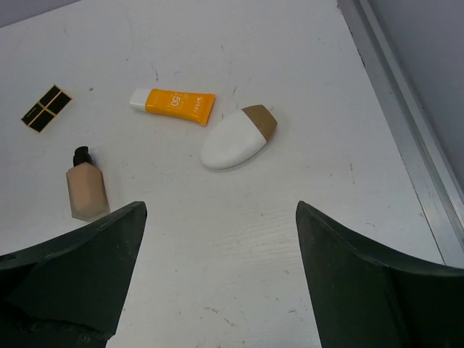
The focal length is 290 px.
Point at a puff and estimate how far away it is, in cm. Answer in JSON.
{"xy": [235, 138], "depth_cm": 33.0}
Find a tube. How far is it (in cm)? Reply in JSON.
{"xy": [174, 106], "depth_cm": 37.3}
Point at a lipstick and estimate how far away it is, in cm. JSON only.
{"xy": [47, 108], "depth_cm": 42.4}
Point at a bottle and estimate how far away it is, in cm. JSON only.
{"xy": [86, 190], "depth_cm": 34.5}
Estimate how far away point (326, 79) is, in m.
0.355
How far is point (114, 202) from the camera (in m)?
0.365
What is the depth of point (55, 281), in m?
0.075
